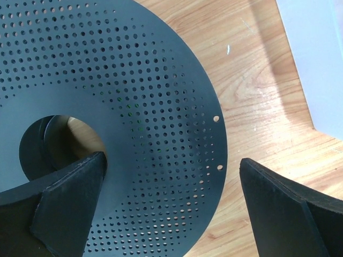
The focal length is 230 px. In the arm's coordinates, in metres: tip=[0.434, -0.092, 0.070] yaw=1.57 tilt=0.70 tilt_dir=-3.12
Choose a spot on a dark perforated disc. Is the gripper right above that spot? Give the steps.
Dark perforated disc: at (102, 69)
Spot straight below the gripper: (172, 159)
Error right in the image ≈ -0.038 m
Error up in the image ≈ 0.055 m
Image right, in the arm's axes = (cos(yaw), sin(yaw)) = (cos(1.57), sin(1.57)) = (0.001, 1.000)
Image up, in the arm's axes = (-sin(yaw), cos(yaw)) = (-1.000, 0.001)
Move = error right · image right + error up · image up = -0.038 · (0.001, 1.000) + 0.055 · (-1.000, 0.001) = (-0.055, -0.038) m
New position = tip + move = (0.434, -0.092) + (-0.055, -0.038) = (0.379, -0.130) m
Length of the move = √((-0.055)² + (-0.038)²) = 0.067 m
Lined up (within 0.02 m)? 0.067 ≥ 0.02, so no
